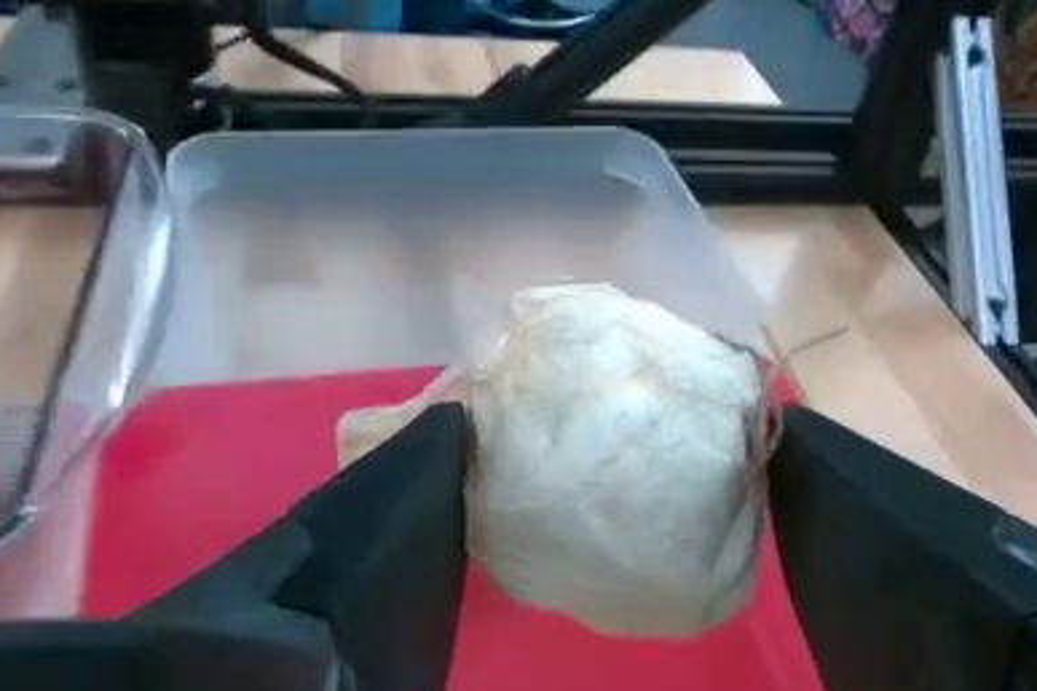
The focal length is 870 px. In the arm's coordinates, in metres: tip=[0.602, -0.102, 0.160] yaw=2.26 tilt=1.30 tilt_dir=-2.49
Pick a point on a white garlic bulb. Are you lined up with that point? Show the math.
White garlic bulb: pixel (609, 488)
Where the gripper would land if it went straight down: (619, 450)
Offset right in the picture ≈ -0.003 m
Offset up in the picture ≈ -0.010 m
Picture right, in the arm's axes = (cos(yaw), sin(yaw)) = (cos(2.26), sin(2.26)) = (-0.636, 0.772)
Picture up, in the arm's axes = (-sin(yaw), cos(yaw)) = (-0.772, -0.636)
Move = offset right × picture right + offset up × picture up = -0.003 × (-0.636, 0.772) + (-0.010) × (-0.772, -0.636) = (0.010, 0.004) m
Goal = tip + move = (0.602, -0.102) + (0.010, 0.004) = (0.612, -0.098) m
Distance to move = √(0.010² + 0.004²) = 0.011 m
Lined up (within 0.02 m)? 0.011 < 0.02, so yes
